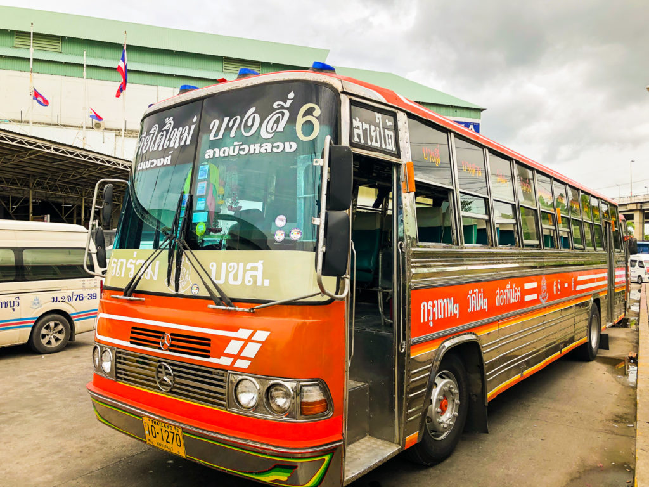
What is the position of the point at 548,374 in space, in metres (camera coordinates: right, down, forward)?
(3.52, 2.06, 7.89)

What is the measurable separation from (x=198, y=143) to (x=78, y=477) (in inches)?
113

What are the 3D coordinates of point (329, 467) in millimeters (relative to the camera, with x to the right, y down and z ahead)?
(27, 1292, 2904)

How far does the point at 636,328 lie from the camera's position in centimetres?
1284

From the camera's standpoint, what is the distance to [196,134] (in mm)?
3609

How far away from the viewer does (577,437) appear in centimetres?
516

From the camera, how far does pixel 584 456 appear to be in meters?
4.70

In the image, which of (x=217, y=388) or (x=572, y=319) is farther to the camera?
(x=572, y=319)

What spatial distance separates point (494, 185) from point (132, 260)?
12.0 feet

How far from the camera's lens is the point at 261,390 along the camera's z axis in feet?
9.47

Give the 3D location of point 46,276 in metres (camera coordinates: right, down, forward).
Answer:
(-4.92, 0.58, 8.89)

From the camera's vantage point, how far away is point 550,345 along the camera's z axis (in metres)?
6.65

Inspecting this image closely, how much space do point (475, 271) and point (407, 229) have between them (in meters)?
1.30

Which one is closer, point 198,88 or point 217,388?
point 217,388

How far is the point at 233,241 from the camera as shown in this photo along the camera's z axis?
10.5 ft

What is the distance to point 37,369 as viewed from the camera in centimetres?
781

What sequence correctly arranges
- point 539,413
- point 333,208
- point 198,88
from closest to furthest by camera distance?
point 333,208, point 198,88, point 539,413

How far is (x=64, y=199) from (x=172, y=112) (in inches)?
1109

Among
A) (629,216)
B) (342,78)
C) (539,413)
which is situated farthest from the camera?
(629,216)

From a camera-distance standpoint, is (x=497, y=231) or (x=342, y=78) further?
(x=497, y=231)

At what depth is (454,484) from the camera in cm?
402

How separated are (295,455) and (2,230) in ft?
25.8

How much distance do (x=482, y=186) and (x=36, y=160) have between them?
20.1 metres
